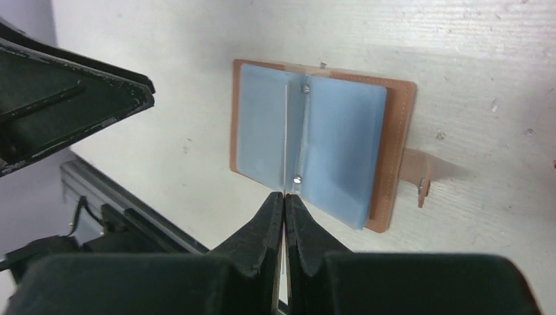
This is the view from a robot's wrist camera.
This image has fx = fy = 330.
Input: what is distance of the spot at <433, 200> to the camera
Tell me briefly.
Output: Roughly 7.9 inches.
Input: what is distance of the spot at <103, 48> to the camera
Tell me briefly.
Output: Roughly 17.8 inches.
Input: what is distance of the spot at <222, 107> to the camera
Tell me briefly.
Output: Roughly 12.4 inches.
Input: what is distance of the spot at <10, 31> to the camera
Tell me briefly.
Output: Roughly 7.9 inches.
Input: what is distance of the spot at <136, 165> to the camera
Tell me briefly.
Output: Roughly 18.0 inches.
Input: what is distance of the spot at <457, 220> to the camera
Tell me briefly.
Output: Roughly 7.6 inches.
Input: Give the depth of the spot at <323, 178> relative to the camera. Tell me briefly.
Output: The spot at <323, 178> sits about 9.5 inches away.
